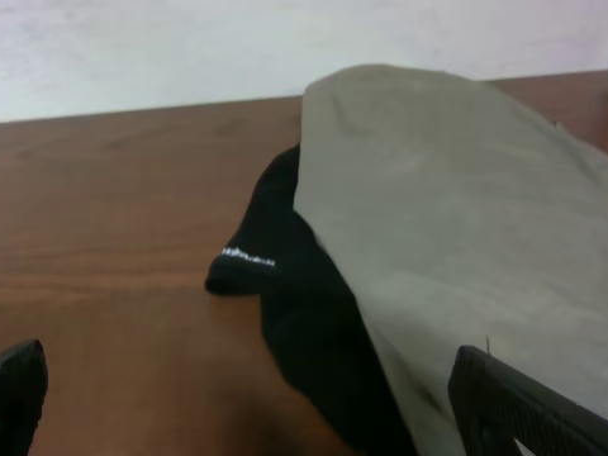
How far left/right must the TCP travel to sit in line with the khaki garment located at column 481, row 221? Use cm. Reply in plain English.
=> Close to 15.0 cm right.
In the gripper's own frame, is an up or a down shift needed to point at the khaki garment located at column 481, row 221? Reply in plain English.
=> Move down.
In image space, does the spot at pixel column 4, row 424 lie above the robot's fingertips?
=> No.
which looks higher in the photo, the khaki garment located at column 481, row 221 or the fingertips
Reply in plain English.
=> The khaki garment located at column 481, row 221 is higher in the photo.
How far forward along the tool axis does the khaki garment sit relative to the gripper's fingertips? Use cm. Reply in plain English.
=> 17.1 cm more.
